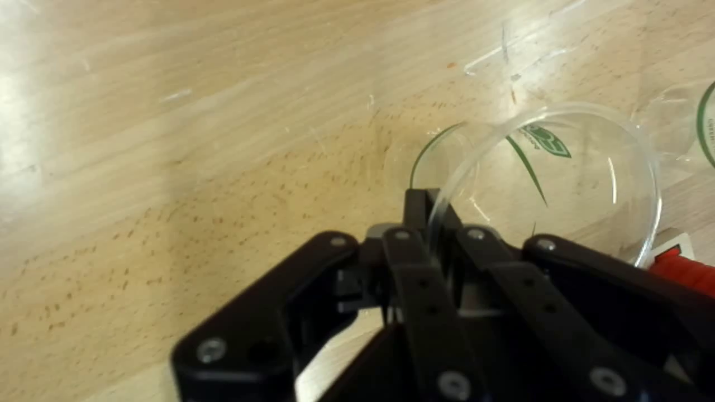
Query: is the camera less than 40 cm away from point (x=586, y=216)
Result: Yes.
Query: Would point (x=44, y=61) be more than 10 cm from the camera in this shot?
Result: Yes.
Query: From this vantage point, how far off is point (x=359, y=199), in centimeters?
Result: 25 cm.
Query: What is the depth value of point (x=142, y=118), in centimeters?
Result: 22 cm.
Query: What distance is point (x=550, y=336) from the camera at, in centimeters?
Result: 8 cm.
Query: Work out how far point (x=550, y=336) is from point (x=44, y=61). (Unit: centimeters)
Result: 26 cm.
